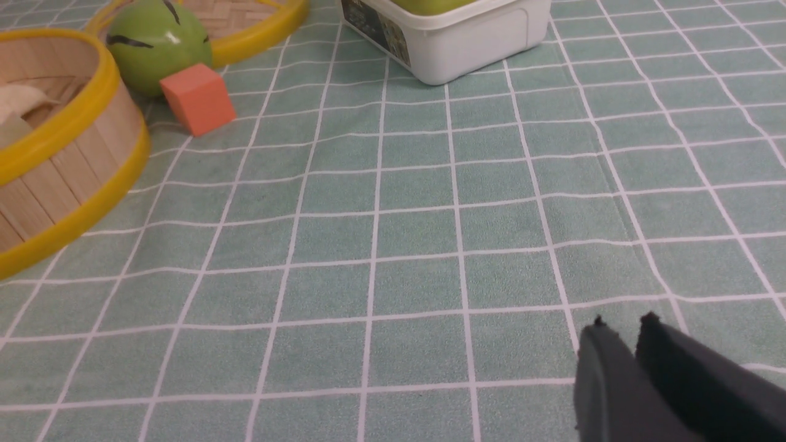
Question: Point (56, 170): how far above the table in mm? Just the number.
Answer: 43

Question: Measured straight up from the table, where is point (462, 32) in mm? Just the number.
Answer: 43

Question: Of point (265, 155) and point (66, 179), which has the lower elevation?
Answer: point (265, 155)

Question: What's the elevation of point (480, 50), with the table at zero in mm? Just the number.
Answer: 21

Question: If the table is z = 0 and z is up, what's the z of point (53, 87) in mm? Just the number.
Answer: 27

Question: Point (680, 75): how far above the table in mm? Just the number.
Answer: 0

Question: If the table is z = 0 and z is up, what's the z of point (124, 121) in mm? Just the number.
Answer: 34

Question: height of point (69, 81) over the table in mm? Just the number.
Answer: 29

